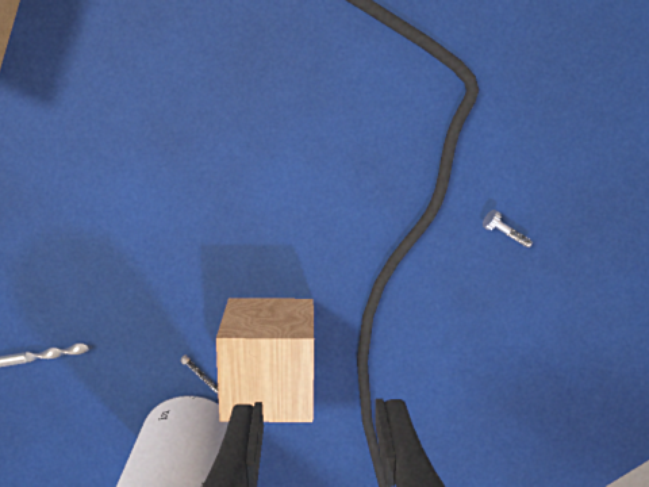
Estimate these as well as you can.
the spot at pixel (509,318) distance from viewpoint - 0.30 m
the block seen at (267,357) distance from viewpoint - 0.25 m
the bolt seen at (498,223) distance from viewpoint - 0.27 m
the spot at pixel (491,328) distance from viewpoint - 0.30 m
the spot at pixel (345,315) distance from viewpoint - 0.29 m
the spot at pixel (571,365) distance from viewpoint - 0.31 m
